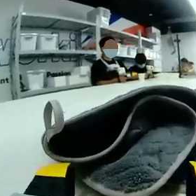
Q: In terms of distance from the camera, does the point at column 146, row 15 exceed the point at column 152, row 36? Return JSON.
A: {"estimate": false}
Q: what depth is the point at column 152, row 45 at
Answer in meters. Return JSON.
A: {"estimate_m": 4.80}
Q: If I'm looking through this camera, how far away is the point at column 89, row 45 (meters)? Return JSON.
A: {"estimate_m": 3.31}
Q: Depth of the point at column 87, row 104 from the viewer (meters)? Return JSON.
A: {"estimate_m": 0.54}
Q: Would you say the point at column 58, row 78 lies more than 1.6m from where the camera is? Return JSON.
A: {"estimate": true}
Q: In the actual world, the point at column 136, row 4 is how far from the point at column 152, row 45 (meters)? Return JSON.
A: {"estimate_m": 1.81}
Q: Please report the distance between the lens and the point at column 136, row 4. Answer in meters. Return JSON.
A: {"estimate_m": 3.43}
